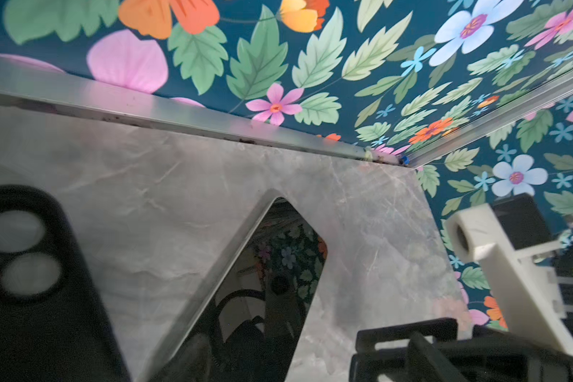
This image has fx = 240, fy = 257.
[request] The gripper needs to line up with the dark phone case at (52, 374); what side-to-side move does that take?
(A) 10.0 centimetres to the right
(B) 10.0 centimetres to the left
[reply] (B)
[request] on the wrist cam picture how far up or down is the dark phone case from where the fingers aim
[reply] 0.9 centimetres down
